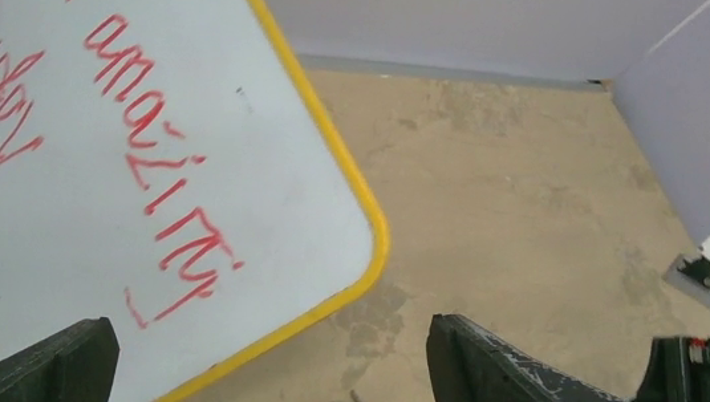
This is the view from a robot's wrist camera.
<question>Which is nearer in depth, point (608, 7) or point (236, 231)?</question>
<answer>Point (236, 231)</answer>
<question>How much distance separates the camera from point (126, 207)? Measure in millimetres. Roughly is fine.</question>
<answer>276 millimetres</answer>
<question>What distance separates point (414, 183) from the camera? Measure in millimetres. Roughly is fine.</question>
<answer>612 millimetres</answer>
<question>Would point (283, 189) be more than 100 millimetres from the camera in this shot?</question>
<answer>Yes</answer>
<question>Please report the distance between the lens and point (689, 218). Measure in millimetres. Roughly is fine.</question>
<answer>823 millimetres</answer>
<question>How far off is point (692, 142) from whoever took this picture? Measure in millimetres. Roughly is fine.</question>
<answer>844 millimetres</answer>
